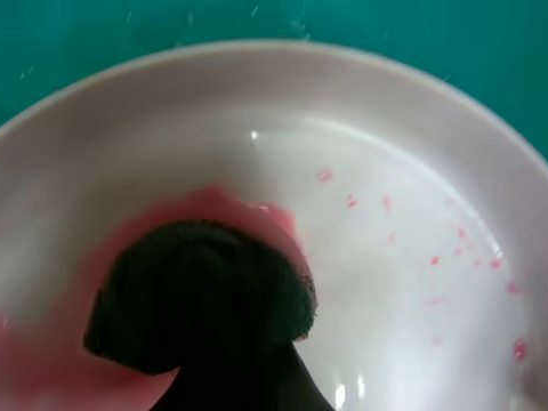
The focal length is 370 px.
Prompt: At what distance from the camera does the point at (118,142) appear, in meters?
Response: 0.088 meters

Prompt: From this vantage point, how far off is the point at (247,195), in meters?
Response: 0.095 meters

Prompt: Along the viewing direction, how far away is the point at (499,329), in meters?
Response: 0.113 meters

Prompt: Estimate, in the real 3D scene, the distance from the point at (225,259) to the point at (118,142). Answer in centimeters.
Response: 3.9 centimeters

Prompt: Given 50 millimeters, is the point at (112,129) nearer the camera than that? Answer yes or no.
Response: No

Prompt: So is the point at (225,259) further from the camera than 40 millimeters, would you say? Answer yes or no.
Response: Yes

